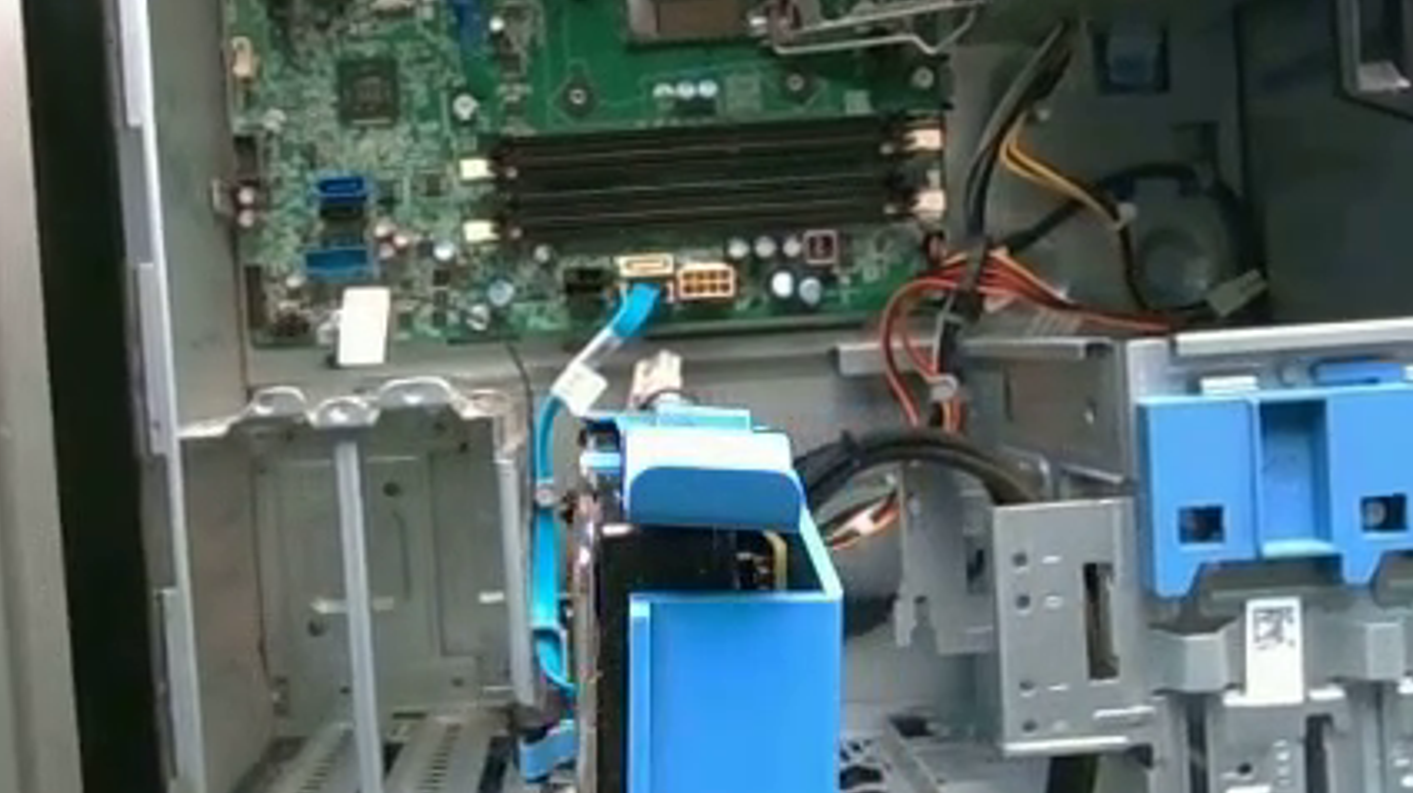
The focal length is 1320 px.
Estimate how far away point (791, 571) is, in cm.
13.9
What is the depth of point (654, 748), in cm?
12.5
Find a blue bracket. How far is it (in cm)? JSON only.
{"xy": [1361, 471], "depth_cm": 30.1}
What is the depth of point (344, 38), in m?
0.450
